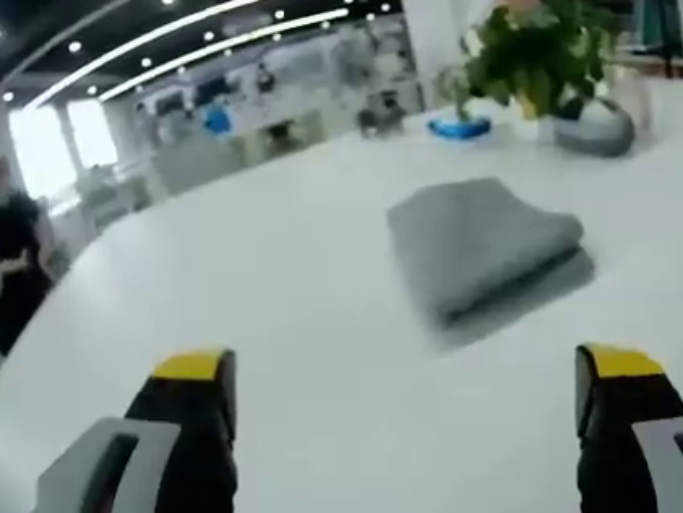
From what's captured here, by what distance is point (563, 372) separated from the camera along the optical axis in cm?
20.7

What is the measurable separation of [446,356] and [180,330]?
1.072 ft

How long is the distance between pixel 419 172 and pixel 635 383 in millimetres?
641

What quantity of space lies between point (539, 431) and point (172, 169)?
197.4 cm

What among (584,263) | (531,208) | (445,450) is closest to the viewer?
(445,450)

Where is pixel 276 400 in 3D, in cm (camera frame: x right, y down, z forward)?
(-5.9, 12.4, 27.8)

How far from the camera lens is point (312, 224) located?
58.3 cm

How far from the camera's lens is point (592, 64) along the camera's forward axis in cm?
44.3

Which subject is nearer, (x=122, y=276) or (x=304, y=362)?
(x=304, y=362)

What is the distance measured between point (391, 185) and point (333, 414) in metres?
0.48

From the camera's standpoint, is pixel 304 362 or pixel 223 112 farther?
pixel 223 112

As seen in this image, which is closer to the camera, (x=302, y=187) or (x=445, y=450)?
(x=445, y=450)

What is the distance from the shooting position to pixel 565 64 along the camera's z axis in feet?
1.47

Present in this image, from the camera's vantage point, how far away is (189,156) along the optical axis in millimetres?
1759

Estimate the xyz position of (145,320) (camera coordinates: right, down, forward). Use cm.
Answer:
(-29.6, 10.4, 45.3)

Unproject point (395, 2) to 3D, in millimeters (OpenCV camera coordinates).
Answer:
(672, -3807, 4152)

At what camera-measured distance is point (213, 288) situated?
48.5cm

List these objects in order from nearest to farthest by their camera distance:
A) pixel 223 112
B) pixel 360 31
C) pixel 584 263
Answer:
pixel 584 263
pixel 223 112
pixel 360 31

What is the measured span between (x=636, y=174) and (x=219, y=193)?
102.8cm

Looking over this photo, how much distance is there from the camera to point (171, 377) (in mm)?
92

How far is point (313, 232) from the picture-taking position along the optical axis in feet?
1.82

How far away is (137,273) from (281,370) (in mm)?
486

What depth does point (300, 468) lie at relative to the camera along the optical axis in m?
0.21
